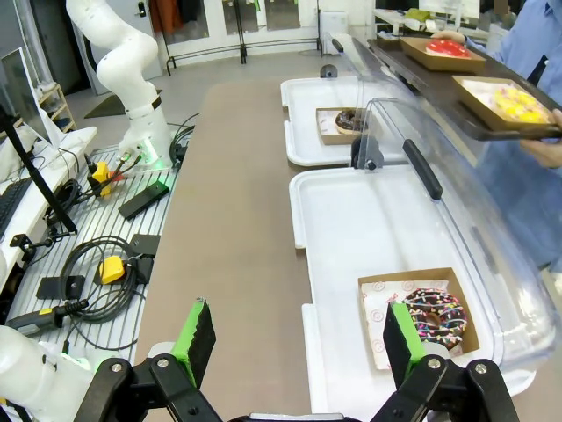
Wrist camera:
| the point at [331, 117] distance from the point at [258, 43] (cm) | 362.0 |
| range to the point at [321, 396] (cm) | 32.3 |
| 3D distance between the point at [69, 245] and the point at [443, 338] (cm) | 88.6 |
